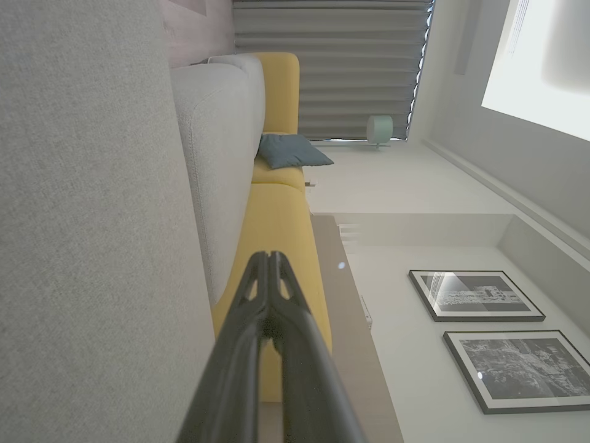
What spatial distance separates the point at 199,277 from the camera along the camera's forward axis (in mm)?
460

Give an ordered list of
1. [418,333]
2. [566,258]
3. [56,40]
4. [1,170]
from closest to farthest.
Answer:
[1,170] < [56,40] < [418,333] < [566,258]

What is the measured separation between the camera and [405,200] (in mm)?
2422

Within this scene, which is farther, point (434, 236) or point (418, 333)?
point (434, 236)

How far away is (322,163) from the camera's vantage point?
209.3 centimetres

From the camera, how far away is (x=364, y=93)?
12.155 feet

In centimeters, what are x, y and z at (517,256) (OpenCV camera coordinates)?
(154.0, 24.3, 218.0)

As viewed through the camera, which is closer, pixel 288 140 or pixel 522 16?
pixel 288 140

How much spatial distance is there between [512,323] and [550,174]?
1253mm

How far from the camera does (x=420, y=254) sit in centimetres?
225.3

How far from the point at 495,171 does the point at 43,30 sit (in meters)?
3.27

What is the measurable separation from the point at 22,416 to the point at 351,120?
404.1 centimetres

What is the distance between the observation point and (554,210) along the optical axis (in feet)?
7.24

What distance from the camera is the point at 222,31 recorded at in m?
2.54

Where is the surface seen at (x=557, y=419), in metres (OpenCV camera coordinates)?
(1.066, 0.800, 1.213)

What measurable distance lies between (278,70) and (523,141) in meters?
2.09

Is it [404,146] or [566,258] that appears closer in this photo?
[566,258]

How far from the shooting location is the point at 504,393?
4.232 ft

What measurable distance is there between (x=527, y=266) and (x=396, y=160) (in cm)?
162.3

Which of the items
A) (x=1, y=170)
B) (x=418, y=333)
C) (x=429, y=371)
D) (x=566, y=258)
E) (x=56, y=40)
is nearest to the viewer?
(x=1, y=170)

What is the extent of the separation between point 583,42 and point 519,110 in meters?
0.59

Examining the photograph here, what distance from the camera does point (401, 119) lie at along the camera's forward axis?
12.767ft

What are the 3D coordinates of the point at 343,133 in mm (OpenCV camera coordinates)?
(600, -1104, 3921)
